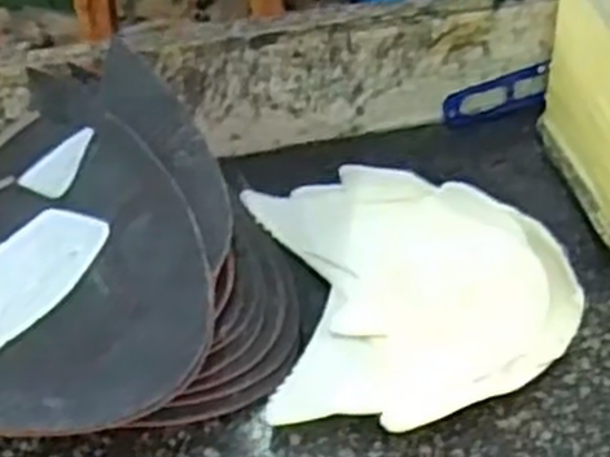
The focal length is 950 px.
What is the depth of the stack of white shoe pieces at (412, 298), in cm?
53.2
